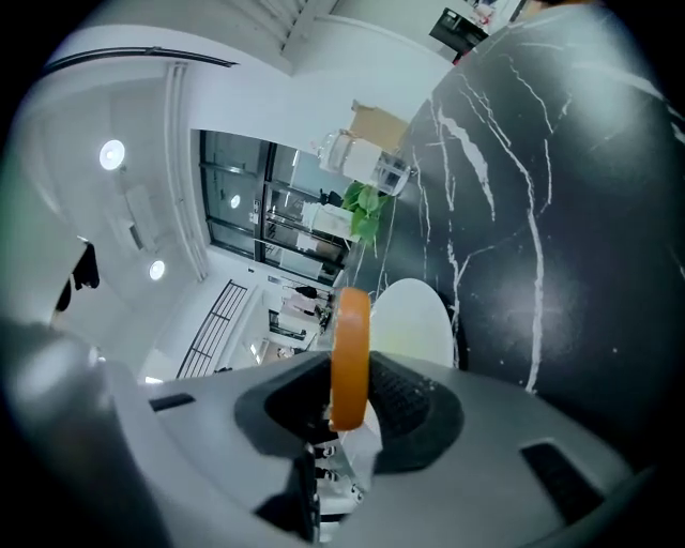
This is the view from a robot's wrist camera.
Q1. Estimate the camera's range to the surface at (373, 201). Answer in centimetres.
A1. Relative to the camera, the surface at (373, 201) sits at a depth of 36.5 centimetres.

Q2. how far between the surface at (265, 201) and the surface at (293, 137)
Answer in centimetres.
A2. The surface at (265, 201) and the surface at (293, 137) are 167.9 centimetres apart.

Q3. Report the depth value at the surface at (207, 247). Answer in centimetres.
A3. The distance from the camera to the surface at (207, 247) is 408.5 centimetres.

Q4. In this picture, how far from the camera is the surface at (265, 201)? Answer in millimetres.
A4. The depth of the surface at (265, 201) is 3380 millimetres.

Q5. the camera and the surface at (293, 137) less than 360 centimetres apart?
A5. yes

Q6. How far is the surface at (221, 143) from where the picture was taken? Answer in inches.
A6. The surface at (221, 143) lies at roughly 93.0 inches from the camera.

